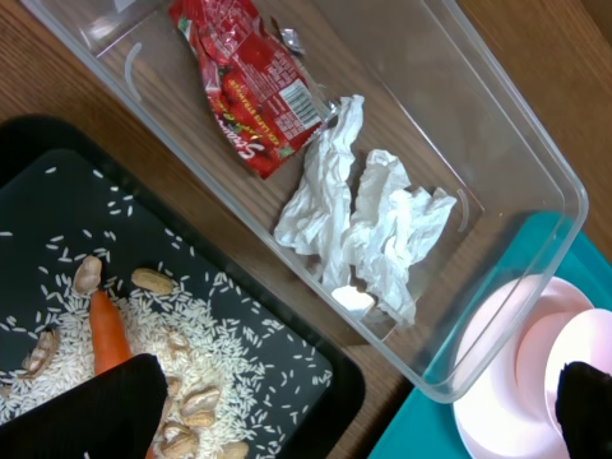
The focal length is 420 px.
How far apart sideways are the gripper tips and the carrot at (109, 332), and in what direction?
To line the gripper up with the carrot at (109, 332), it needs to move 0.150 meters left.
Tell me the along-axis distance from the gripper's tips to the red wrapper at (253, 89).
Along the gripper's pointing direction, the red wrapper at (253, 89) lies ahead of the fingertips by 0.224 meters.
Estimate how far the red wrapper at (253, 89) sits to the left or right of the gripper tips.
Laterally, the red wrapper at (253, 89) lies away from the gripper tips by 0.074 meters left.
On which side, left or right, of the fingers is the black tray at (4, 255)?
Horizontally, the black tray at (4, 255) is offset from the gripper to the left.
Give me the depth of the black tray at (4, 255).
Relative to the camera, the black tray at (4, 255) sits at a depth of 0.243 meters.
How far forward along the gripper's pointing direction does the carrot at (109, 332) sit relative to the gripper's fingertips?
To be level with the carrot at (109, 332), the gripper must still advance 0.122 meters.
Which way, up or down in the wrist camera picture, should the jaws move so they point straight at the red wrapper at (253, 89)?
Going by the hand-eye camera, the hand must shift toward the red wrapper at (253, 89) up.
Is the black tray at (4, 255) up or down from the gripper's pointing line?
In the gripper's frame, pointing straight at the black tray at (4, 255) requires the gripper to move down.
